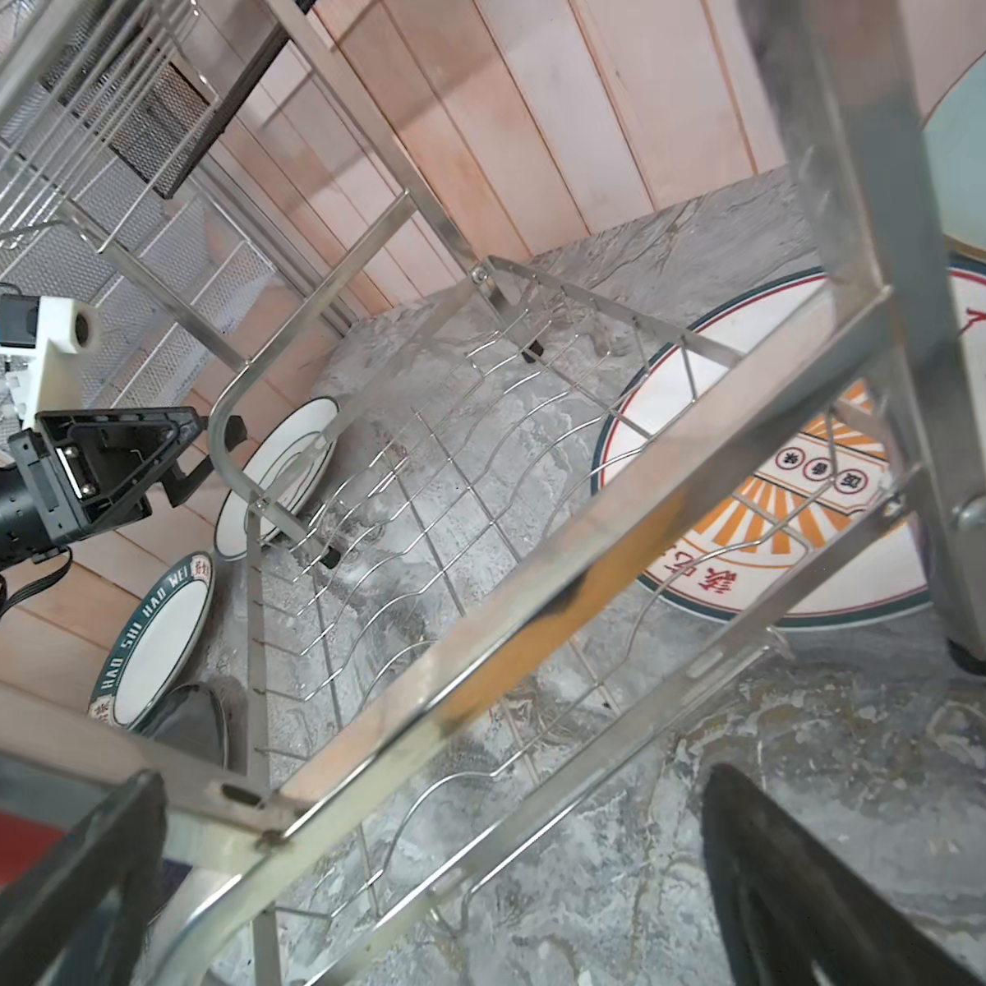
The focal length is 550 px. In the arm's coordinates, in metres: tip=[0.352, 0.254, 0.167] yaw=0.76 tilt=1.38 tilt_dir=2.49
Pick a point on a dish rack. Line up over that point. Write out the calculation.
Dish rack: pixel (482, 748)
Spot straight below the gripper: (735, 959)
Offset right in the image ~ -0.087 m
Offset up in the image ~ 0.087 m
Image right, in the arm's axes = (cos(yaw), sin(yaw)) = (cos(0.76), sin(0.76)) = (0.725, 0.689)
Image up, in the arm's axes = (-sin(yaw), cos(yaw)) = (-0.689, 0.725)
Move = offset right * image right + offset up * image up = -0.087 * (0.725, 0.689) + 0.087 * (-0.689, 0.725) = (-0.123, 0.003) m
New position = tip + move = (0.352, 0.254) + (-0.123, 0.003) = (0.229, 0.257) m
Distance to move = sqrt((-0.123)**2 + 0.003**2) = 0.123 m
Lined up before the move (within 0.02 m)? 0.123 >= 0.02, so no
